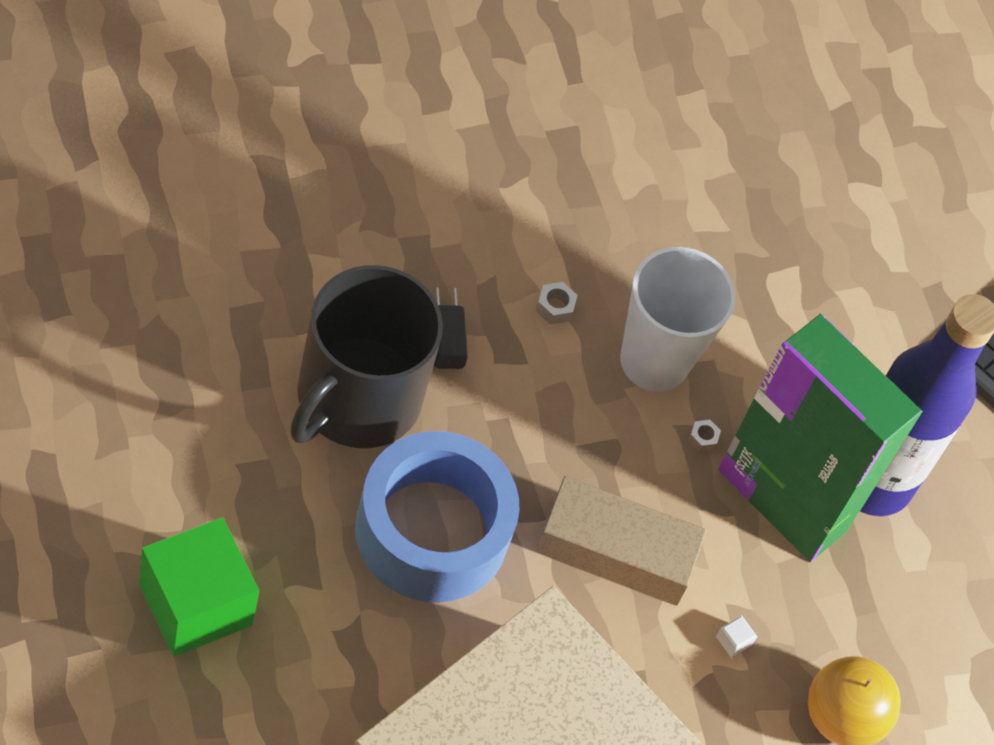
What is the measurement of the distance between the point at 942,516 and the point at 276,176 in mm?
537

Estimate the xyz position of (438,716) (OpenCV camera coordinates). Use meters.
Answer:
(-0.036, 0.214, 1.630)

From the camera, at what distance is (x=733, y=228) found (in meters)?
1.946

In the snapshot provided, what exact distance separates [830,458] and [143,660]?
468mm

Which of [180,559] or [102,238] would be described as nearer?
[180,559]

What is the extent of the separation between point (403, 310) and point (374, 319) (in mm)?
33

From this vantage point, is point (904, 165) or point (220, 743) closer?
point (220, 743)

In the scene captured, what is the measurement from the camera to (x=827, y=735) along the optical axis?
172.9 centimetres

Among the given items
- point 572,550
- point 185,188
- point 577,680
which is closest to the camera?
point 577,680

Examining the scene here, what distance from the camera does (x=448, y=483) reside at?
5.904ft

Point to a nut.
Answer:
(560, 294)

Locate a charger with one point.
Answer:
(451, 336)

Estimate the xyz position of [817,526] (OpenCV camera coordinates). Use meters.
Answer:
(0.218, 0.105, 1.783)

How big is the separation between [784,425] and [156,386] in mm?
431

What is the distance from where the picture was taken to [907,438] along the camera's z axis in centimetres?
174.8

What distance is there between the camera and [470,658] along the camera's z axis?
1653 millimetres

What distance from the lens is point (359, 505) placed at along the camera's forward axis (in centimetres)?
177.4

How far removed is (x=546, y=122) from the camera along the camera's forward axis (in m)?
1.966

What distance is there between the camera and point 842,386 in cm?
167.8
